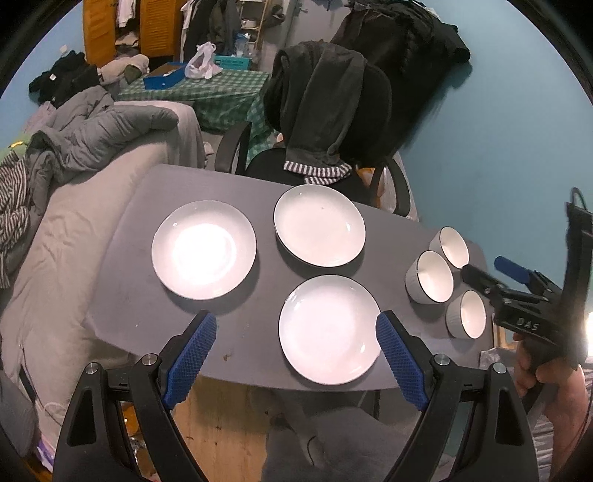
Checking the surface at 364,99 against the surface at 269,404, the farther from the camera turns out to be the surface at 269,404.
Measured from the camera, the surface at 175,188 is 40.9 cm away.
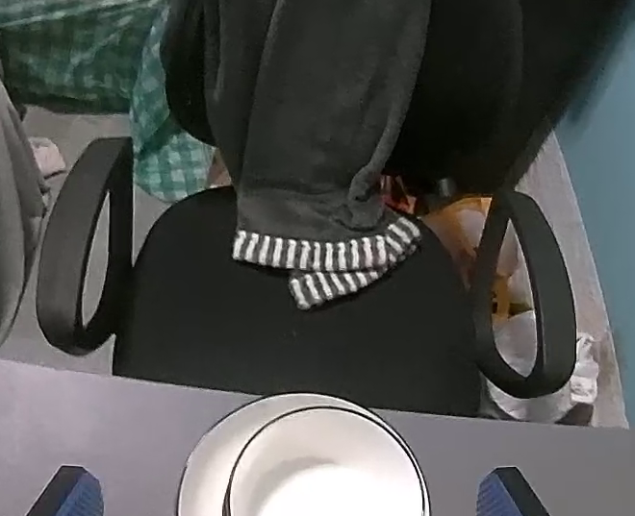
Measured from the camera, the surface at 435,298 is 79.9 cm away.
